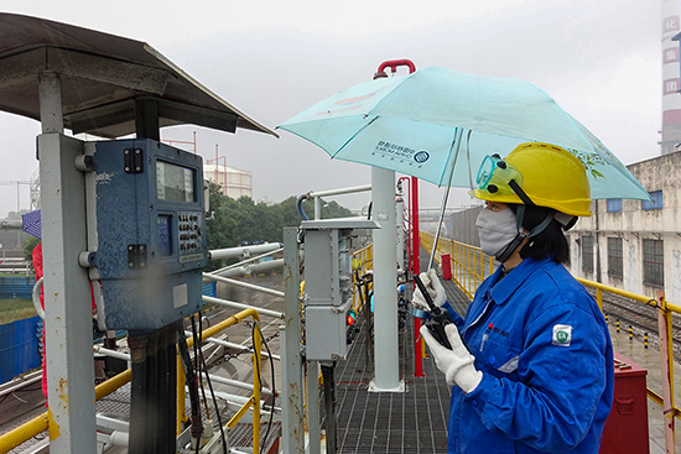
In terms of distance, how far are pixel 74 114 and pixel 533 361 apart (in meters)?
2.47

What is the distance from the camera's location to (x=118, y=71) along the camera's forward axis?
5.82 ft

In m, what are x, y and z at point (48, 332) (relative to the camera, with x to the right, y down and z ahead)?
(-1.13, 0.41, 1.69)

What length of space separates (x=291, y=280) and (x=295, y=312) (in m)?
0.17

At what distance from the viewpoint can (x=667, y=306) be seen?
2.42 m

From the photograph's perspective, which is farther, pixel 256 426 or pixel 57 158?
pixel 256 426

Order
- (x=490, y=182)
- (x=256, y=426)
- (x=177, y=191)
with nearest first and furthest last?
1. (x=490, y=182)
2. (x=177, y=191)
3. (x=256, y=426)

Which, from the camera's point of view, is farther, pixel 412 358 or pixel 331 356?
pixel 412 358

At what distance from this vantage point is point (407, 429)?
384 cm

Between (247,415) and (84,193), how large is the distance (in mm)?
2987

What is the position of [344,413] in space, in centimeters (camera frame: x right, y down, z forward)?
(4, 178, 416)

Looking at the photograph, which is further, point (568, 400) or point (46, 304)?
point (46, 304)

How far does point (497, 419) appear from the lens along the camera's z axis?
1264 mm

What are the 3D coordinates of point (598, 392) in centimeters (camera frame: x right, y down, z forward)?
(74, 48, 126)

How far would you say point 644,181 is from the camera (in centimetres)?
2017

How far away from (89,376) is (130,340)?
0.65ft

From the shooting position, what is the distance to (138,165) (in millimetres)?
1799

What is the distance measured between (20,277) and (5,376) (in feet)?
75.4

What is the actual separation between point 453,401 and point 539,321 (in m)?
0.57

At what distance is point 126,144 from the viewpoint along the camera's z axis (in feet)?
5.85

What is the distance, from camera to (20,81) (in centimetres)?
171

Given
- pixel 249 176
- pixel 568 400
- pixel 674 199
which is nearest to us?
pixel 568 400

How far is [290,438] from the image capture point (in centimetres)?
229
